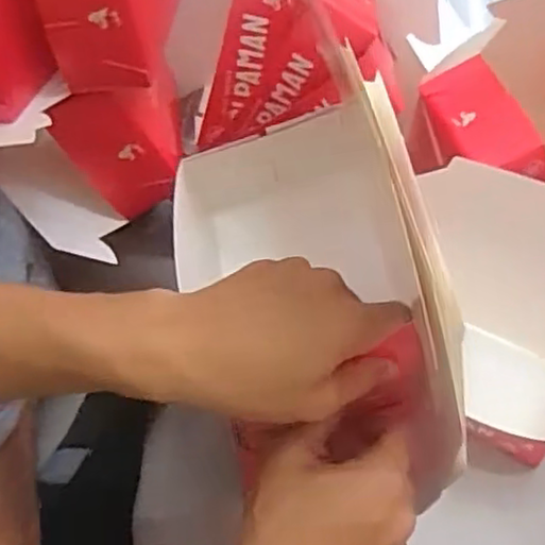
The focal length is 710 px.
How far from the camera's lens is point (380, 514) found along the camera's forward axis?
35.5cm

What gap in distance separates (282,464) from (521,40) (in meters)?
0.424

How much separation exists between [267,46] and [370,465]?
33.9cm

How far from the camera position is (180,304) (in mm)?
349

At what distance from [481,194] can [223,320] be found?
313 mm

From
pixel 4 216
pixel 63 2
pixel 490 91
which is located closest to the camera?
pixel 63 2

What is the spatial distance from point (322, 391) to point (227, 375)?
51mm

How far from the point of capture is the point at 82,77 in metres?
0.487

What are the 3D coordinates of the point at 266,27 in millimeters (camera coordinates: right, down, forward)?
(-5, -188, 546)

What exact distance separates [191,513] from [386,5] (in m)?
0.461

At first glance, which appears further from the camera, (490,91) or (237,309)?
(490,91)

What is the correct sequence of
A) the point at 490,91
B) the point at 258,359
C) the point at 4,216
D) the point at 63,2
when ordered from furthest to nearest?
the point at 490,91 → the point at 4,216 → the point at 63,2 → the point at 258,359

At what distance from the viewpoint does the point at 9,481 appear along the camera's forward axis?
459mm

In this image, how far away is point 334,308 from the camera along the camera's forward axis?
13.48 inches

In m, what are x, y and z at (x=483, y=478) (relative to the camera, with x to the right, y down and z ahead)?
(0.177, 0.173, 0.601)

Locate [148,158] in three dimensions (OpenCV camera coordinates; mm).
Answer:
(-95, -87, 547)

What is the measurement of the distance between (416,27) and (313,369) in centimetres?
42.9

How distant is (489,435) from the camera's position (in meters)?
0.572

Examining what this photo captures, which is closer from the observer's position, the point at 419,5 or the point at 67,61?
the point at 67,61

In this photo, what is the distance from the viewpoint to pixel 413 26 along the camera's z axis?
2.124 feet

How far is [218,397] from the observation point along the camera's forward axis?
1.089ft

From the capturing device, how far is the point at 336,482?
352mm
